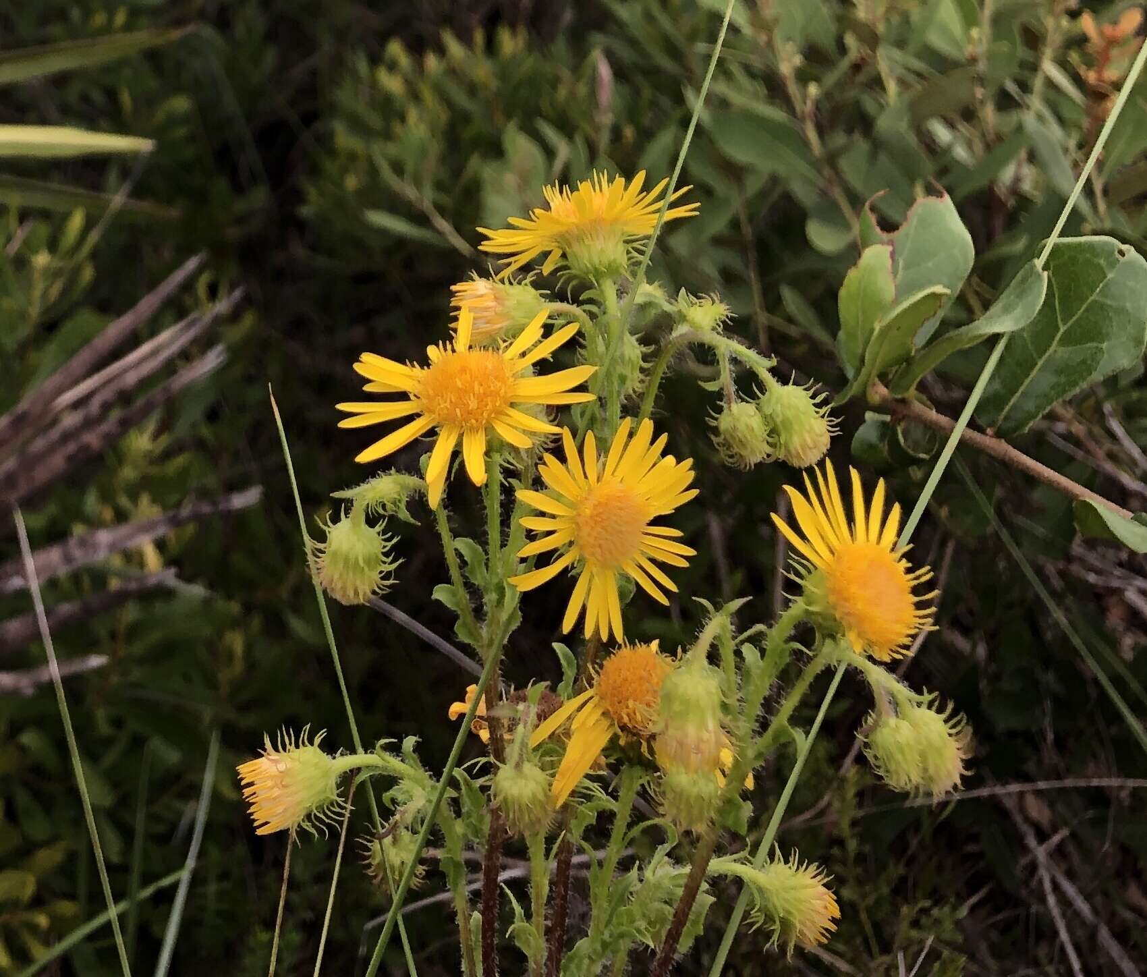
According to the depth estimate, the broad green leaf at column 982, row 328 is 0.18 metres from the camera.
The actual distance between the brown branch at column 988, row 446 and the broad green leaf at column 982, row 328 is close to 0.03 metres.
